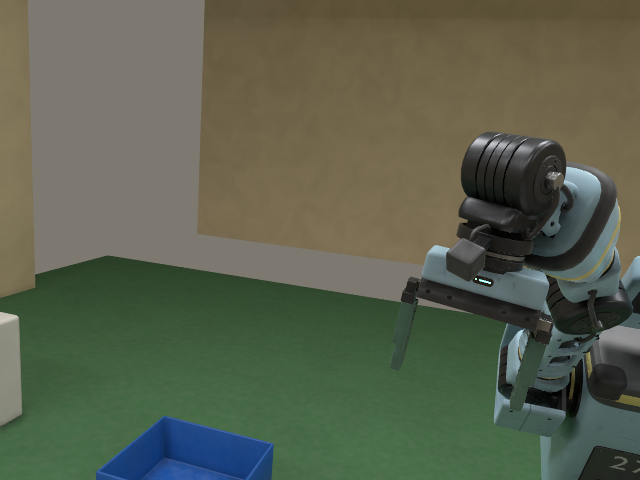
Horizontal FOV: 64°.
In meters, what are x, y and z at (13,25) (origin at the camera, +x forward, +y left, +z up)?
(4.160, 2.509, 1.756)

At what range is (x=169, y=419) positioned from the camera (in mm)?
2328

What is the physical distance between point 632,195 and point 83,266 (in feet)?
20.979

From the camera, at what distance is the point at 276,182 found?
737.9 cm

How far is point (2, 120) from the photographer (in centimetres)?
417.3

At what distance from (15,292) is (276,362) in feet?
8.608

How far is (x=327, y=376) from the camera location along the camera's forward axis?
336.5 cm

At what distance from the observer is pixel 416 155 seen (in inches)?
265.33

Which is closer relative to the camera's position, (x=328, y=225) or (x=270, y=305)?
(x=270, y=305)

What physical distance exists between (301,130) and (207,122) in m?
1.483

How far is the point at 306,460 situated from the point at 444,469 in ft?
2.204

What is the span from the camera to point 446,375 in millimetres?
3522

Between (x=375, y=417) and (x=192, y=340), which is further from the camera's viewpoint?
(x=192, y=340)

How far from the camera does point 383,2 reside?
21.542 feet

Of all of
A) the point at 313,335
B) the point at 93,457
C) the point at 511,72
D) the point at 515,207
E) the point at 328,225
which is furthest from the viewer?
the point at 328,225

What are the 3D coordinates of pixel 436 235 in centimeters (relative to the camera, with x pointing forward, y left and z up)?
(682.3, -156.4, 6.0)

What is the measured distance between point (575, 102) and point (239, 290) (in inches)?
178.91

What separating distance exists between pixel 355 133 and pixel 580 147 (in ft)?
9.192

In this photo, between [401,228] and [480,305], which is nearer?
[480,305]

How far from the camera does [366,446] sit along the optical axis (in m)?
2.608

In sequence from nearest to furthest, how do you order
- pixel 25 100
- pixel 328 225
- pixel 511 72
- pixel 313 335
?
pixel 313 335
pixel 25 100
pixel 511 72
pixel 328 225

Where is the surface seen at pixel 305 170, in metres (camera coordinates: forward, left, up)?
(7.222, 0.206, 0.988)

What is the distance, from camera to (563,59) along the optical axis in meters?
6.066
